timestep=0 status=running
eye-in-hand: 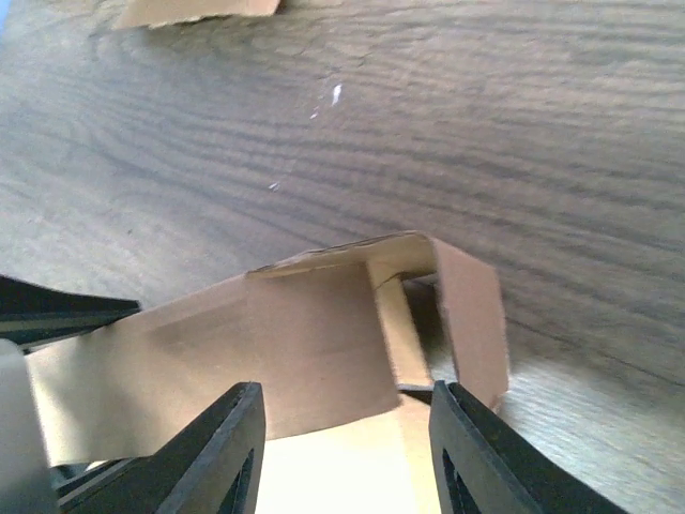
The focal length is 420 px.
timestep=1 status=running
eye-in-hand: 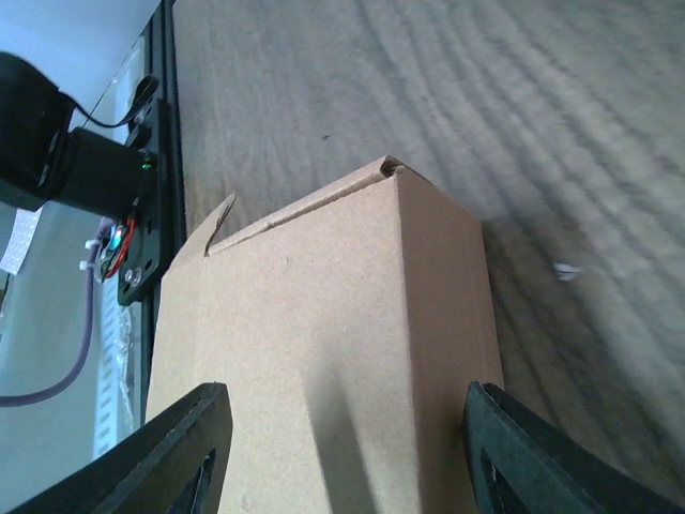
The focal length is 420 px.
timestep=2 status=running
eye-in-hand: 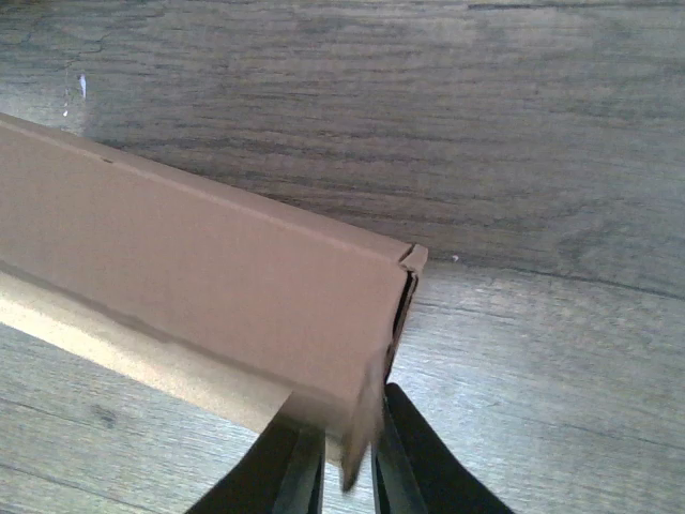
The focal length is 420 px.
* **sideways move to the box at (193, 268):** 4 cm to the left
